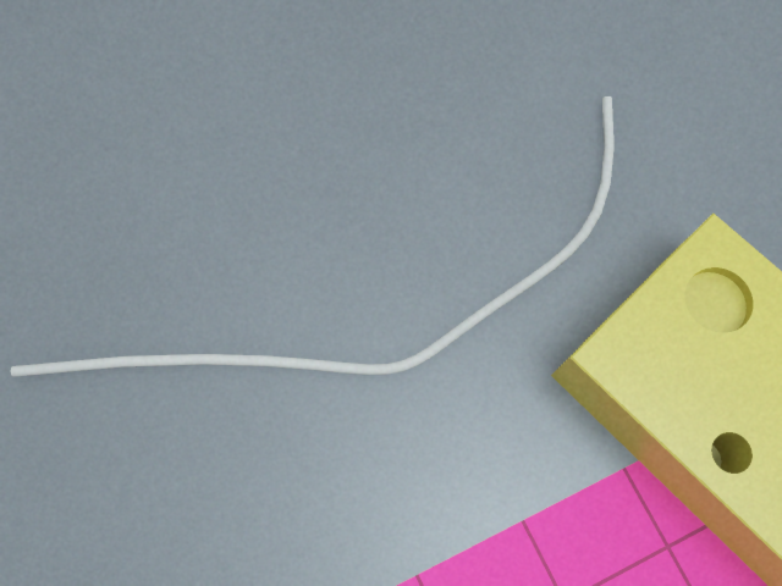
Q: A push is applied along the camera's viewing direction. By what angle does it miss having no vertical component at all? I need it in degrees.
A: 73°.
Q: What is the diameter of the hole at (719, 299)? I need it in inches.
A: 0.8 in.
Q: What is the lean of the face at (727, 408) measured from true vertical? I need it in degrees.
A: 90°.
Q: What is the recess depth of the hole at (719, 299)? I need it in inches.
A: 0.2 in.
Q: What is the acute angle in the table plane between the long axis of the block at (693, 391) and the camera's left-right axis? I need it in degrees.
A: 46°.
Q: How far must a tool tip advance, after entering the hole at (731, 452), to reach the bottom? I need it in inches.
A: 0.8 in.
